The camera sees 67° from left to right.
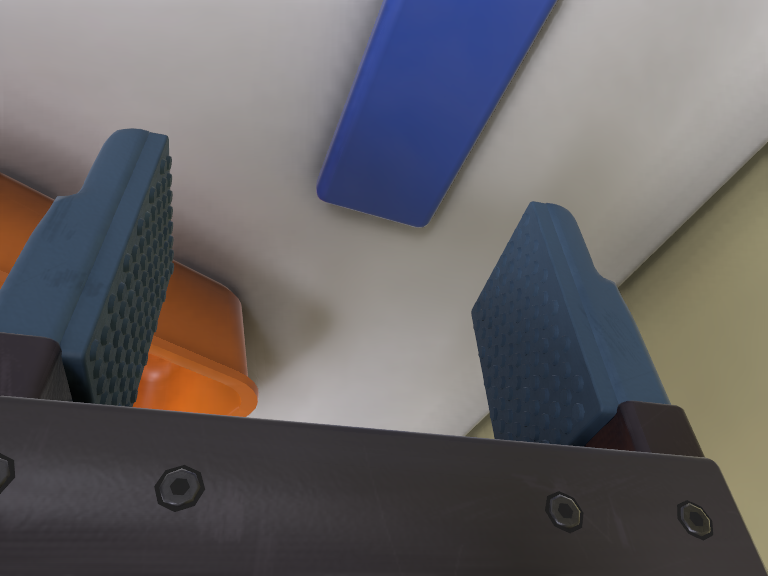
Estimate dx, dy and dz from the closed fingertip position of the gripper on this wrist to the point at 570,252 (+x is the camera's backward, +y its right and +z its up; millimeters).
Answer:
(17, 46, -5)

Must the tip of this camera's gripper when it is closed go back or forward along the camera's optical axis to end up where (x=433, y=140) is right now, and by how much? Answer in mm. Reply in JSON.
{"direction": "forward", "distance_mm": 81}

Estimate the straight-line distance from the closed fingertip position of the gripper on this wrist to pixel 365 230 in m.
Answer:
0.131

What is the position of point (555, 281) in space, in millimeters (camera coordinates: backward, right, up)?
(-109, 32, 1)

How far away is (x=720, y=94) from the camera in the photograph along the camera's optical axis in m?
0.217

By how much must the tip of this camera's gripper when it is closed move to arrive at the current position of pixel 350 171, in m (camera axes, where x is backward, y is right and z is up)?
(-0.090, -0.004, 0.033)

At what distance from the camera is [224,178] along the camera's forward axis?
0.238m

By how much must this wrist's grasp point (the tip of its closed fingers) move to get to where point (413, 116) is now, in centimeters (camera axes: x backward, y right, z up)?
(-7.3, 1.9, 4.9)

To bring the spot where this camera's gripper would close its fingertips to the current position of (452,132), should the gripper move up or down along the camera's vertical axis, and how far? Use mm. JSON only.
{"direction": "up", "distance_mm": 44}

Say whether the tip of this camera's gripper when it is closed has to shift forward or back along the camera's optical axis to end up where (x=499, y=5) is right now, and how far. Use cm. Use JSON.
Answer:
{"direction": "forward", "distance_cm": 4.7}

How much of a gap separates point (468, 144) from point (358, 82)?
0.046 m

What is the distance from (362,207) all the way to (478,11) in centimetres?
8.5

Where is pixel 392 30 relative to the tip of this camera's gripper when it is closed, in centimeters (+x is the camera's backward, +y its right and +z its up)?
(-5.1, 1.2, 6.9)

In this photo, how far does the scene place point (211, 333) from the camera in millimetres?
251

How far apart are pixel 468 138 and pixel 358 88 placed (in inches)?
1.73

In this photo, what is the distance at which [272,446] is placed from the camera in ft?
0.212

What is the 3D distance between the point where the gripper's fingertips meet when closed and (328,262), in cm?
14.5

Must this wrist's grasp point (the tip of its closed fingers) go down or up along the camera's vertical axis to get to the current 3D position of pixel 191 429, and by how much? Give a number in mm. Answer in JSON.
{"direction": "down", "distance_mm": 27}

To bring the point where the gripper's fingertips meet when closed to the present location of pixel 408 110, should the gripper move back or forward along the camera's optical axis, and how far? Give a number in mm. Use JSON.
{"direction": "forward", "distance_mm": 72}

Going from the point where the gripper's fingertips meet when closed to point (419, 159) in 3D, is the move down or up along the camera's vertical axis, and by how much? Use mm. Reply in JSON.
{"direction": "up", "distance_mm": 37}
